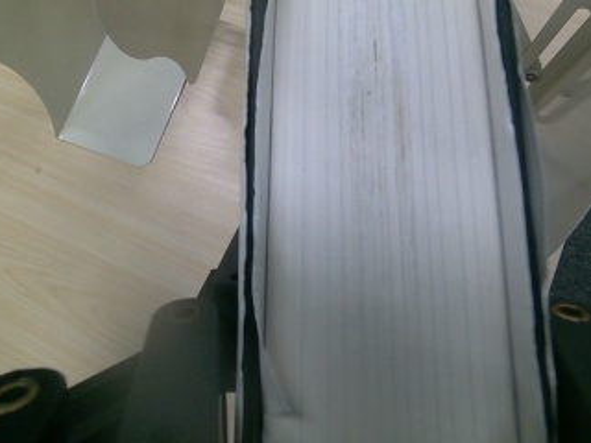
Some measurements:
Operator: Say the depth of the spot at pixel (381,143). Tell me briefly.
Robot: It's roughly 6.8cm from the lens.
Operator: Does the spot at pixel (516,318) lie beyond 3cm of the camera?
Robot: yes
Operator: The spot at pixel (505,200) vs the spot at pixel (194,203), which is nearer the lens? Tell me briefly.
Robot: That would be the spot at pixel (505,200).
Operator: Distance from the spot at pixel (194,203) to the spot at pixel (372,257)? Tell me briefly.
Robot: About 26.2cm.
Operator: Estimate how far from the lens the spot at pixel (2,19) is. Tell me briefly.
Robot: It's 26.7cm away.
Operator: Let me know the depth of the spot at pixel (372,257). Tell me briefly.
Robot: 6.5cm, roughly.
